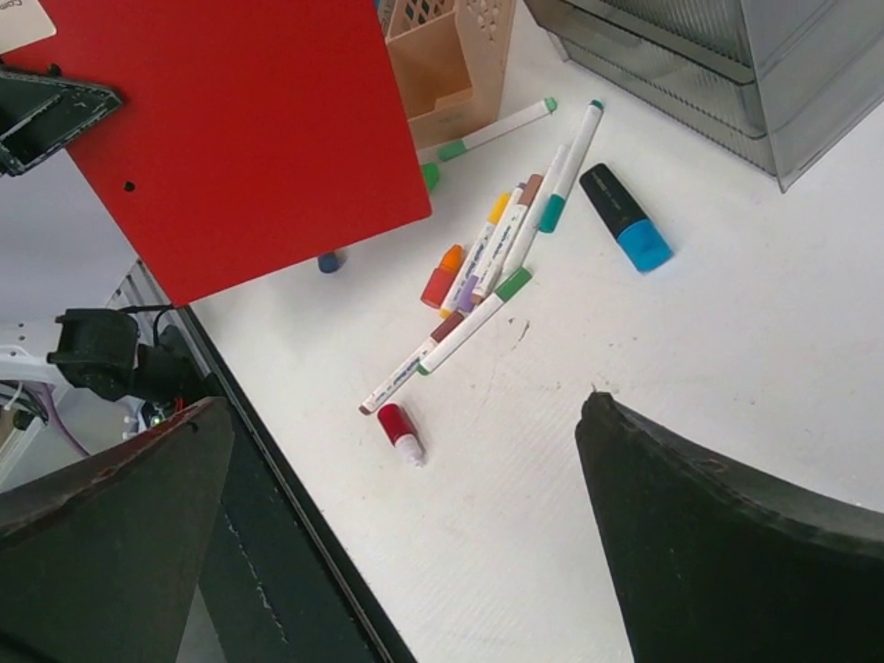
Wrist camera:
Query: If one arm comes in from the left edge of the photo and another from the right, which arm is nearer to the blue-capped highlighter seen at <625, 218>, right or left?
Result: Right
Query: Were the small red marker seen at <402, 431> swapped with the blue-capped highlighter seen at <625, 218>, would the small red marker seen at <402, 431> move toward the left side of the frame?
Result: No
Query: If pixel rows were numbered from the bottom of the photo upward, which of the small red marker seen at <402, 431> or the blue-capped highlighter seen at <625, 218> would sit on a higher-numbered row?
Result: The blue-capped highlighter
